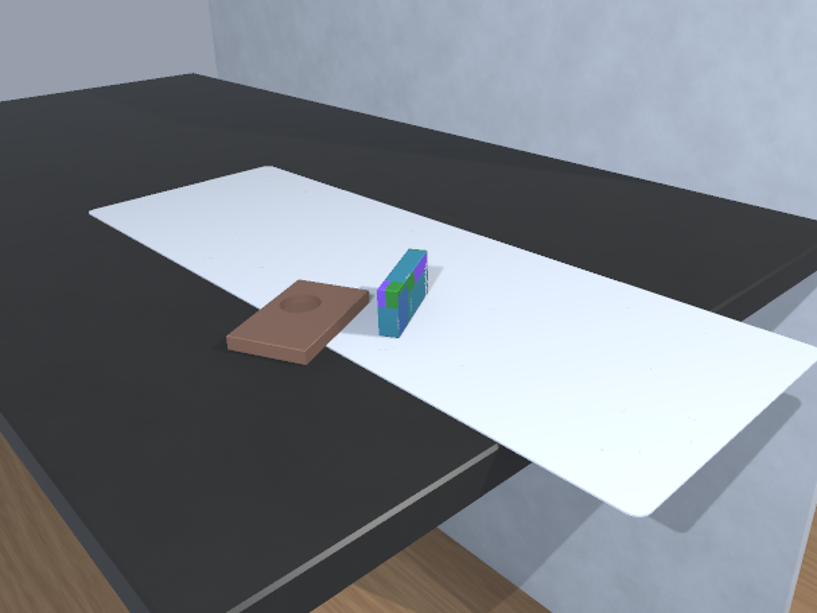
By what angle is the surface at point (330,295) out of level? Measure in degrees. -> 0
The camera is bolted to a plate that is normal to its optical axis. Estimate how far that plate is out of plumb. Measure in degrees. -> 27
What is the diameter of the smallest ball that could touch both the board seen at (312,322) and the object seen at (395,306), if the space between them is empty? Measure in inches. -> 0.9
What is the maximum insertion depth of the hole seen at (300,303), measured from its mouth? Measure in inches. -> 0.3
